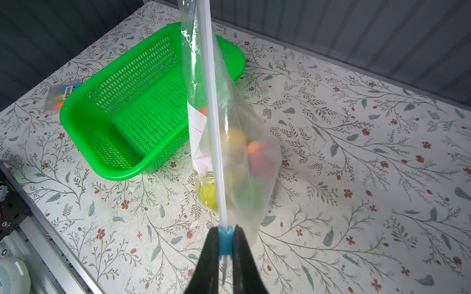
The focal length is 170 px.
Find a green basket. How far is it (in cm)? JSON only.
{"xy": [125, 113], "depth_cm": 44.7}
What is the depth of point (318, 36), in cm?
48.7
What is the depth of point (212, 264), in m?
0.071
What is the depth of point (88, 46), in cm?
63.5
